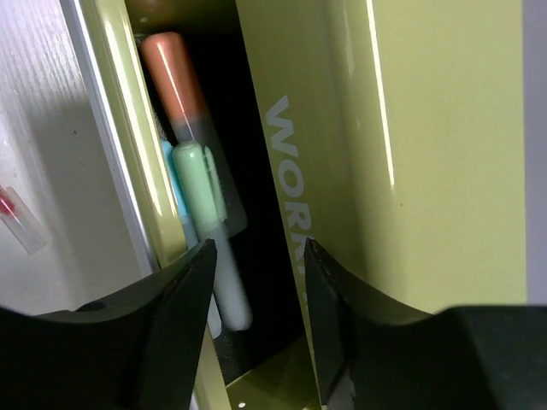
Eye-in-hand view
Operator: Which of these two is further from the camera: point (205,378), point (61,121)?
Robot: point (61,121)
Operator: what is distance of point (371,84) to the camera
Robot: 5 inches
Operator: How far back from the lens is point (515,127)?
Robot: 7 inches
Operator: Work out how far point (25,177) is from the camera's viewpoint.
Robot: 9 inches
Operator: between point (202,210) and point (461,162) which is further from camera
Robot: point (202,210)
